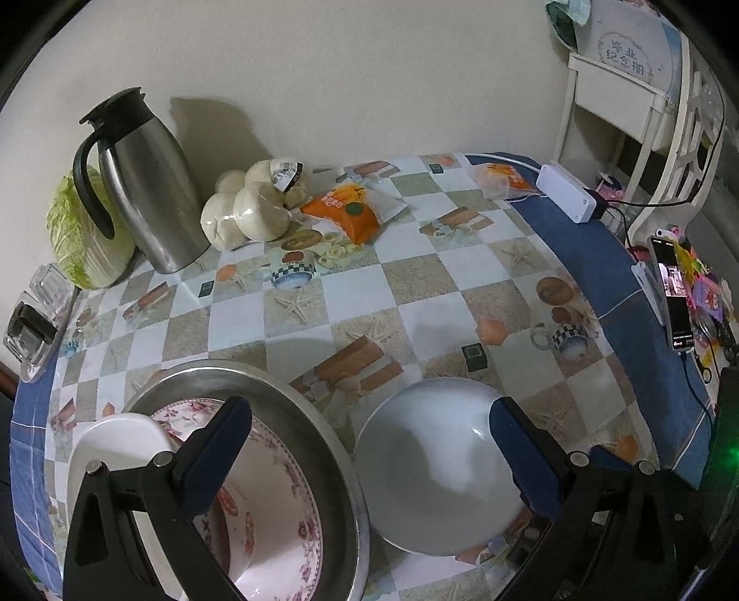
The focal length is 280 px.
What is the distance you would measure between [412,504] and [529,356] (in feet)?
0.544

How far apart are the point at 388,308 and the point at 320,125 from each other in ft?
1.059

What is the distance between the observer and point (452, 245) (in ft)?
1.035

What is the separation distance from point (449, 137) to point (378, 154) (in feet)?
0.450

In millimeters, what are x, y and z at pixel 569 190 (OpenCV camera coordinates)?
(316, -201, 331)

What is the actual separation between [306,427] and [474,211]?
0.337 metres

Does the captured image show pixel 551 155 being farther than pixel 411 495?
Yes

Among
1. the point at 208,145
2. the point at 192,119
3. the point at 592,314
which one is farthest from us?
the point at 208,145

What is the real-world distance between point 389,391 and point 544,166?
1.463ft

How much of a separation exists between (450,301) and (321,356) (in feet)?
0.441

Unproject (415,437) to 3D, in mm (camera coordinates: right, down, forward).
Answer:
(34, 85, 188)

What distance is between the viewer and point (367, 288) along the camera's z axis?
28.8 cm

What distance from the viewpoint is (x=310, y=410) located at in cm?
16.4

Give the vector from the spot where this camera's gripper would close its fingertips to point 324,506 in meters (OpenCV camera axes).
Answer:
(-0.025, 0.072, 0.003)

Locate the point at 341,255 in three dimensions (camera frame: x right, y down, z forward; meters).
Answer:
(-0.031, -0.071, 0.318)

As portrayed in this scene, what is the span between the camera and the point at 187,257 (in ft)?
1.108

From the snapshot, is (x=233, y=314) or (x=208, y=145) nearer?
(x=233, y=314)

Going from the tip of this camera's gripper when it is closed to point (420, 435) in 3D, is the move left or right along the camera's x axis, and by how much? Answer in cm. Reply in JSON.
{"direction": "right", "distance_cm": 3.7}

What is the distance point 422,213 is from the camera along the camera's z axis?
35.4 cm

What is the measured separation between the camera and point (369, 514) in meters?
0.131

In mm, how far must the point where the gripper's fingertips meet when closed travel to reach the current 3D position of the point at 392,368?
110

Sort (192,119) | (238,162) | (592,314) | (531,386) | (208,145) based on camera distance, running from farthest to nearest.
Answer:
1. (238,162)
2. (208,145)
3. (192,119)
4. (592,314)
5. (531,386)

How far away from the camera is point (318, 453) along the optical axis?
153 millimetres

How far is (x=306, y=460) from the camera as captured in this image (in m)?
0.152

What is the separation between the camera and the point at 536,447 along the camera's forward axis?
72 mm

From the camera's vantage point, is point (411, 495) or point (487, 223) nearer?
point (411, 495)

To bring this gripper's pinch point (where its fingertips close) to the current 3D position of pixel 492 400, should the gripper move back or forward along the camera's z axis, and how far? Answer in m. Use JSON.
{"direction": "forward", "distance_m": 0.038}
